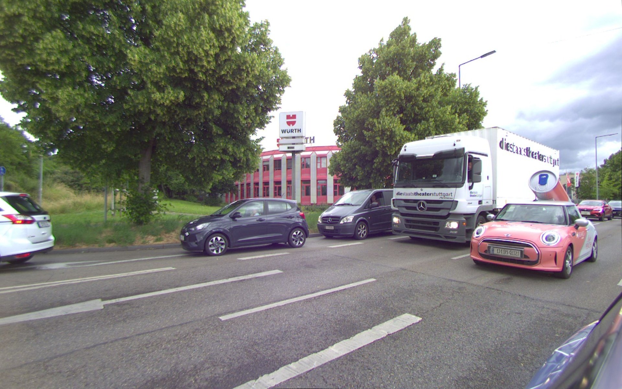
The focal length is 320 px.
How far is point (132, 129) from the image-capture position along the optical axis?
11.8 metres

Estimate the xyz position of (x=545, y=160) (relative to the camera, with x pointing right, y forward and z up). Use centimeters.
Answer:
(993, 1338, 122)

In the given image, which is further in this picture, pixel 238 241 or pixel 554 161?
pixel 554 161

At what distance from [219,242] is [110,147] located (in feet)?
25.9

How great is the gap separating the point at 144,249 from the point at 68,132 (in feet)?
14.9

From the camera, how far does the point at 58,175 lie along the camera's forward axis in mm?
32920

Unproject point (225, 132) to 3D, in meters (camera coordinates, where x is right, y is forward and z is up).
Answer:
(-3.08, 12.18, 2.13)

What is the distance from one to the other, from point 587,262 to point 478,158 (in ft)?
11.1

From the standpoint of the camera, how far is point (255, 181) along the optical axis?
4592 cm

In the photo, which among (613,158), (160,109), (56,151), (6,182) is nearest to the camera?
(160,109)

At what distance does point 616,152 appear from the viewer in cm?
5686

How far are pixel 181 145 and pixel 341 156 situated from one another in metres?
10.5

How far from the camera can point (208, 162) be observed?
42.2 feet

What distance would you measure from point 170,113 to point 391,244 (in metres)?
7.42

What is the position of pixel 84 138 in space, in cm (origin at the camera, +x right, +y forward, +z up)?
(-799, 1153, 181)

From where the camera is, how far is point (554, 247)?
5837 millimetres

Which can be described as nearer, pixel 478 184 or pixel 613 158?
pixel 478 184

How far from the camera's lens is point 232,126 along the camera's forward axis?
38.1 ft

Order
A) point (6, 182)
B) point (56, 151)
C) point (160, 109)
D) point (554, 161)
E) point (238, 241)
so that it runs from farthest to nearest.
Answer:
1. point (6, 182)
2. point (554, 161)
3. point (56, 151)
4. point (160, 109)
5. point (238, 241)

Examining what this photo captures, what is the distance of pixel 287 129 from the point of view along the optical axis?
27.0m

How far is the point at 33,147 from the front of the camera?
1046cm

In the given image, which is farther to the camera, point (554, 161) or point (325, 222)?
point (554, 161)

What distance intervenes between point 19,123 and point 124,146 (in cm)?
293
